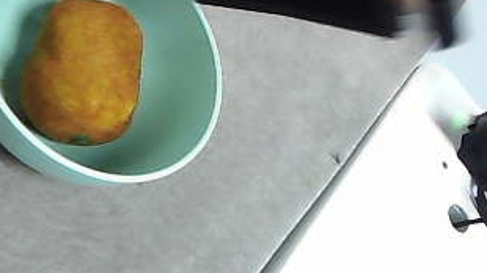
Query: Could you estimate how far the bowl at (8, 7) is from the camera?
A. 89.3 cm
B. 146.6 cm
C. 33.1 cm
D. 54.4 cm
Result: C.
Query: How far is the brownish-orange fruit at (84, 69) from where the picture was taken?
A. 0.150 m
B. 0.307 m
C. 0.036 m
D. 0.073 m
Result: B.
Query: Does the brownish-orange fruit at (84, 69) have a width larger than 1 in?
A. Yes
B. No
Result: A.
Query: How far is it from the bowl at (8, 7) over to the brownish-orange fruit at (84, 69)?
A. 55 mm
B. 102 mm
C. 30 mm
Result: A.
